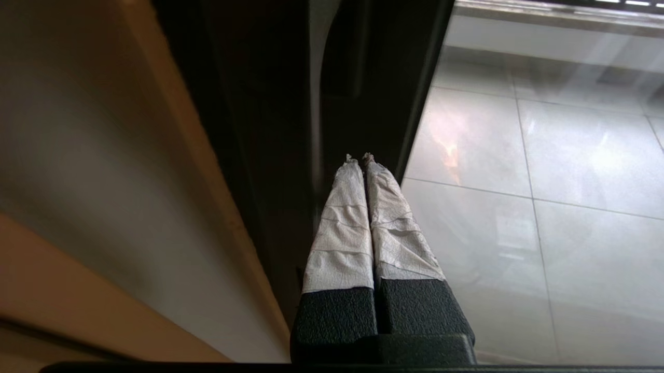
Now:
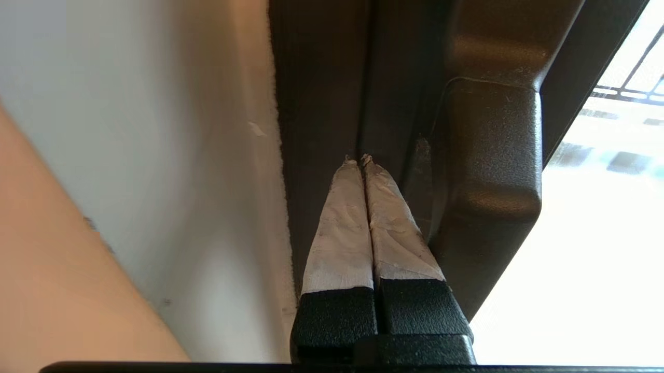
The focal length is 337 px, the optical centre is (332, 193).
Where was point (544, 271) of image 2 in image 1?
[561, 215]
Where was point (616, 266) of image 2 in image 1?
[636, 216]
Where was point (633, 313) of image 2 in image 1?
[643, 262]
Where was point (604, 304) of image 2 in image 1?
[615, 252]
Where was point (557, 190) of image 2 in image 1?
[589, 135]
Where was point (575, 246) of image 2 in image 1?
[597, 194]
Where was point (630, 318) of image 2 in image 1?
[638, 267]
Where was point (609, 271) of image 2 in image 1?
[627, 221]
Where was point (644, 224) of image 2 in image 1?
out of view
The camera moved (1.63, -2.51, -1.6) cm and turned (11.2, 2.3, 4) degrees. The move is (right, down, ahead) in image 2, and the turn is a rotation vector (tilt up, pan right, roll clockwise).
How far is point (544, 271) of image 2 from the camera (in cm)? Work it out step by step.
Match in image 1: (561, 215)
Lens distortion: small
Corrected for the turn = (561, 215) rotated by (-11.2, -2.3, -4) degrees = (551, 265)
Shift in x = 551 − 544 = 7 px, too small to triangulate
Depth by eye ≈ 129.0 cm
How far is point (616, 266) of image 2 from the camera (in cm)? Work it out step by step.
Match in image 1: (636, 216)
Lens distortion: small
Corrected for the turn = (636, 216) rotated by (-11.2, -2.3, -4) degrees = (623, 261)
Shift in x = 623 − 616 = 7 px, too small to triangulate
Depth by eye ≈ 129.5 cm
